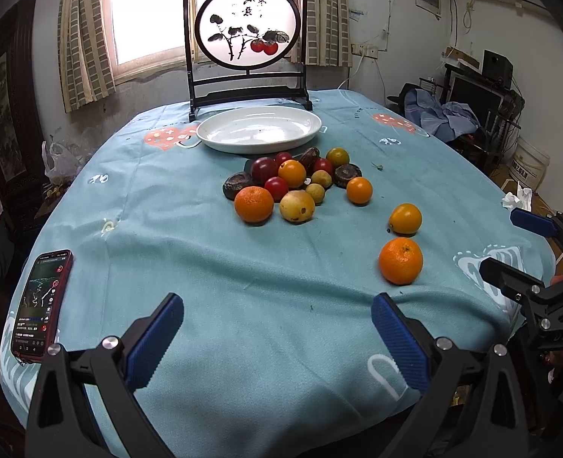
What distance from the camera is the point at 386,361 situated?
13.8cm

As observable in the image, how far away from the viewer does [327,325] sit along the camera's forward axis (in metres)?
0.170

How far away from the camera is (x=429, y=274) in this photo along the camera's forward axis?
8.03 inches

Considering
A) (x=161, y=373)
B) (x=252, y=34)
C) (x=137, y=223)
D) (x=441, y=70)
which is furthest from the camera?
(x=441, y=70)

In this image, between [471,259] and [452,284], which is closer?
[452,284]

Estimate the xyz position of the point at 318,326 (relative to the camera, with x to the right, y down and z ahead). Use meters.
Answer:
(0.030, 0.076, 0.170)

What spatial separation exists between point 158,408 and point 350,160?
1.396 ft

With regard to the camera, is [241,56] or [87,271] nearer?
[87,271]

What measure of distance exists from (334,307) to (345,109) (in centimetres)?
61.6

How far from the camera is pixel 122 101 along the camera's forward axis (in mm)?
944

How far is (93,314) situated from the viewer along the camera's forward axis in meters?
0.166

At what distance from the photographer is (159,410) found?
11.2 cm

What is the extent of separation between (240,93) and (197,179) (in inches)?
16.93

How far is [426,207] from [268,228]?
23.0 centimetres

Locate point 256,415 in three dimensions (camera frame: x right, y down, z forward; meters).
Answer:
(-0.015, 0.122, 0.115)

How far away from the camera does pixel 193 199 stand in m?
0.300

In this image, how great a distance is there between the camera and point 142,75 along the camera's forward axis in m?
0.892

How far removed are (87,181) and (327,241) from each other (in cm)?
44.9

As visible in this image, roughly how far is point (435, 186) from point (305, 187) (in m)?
0.230

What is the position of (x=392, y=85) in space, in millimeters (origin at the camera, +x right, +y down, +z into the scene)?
(766, -972, 1231)

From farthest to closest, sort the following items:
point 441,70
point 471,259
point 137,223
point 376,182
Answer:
point 441,70 > point 376,182 > point 137,223 > point 471,259

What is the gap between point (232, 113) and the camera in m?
0.508
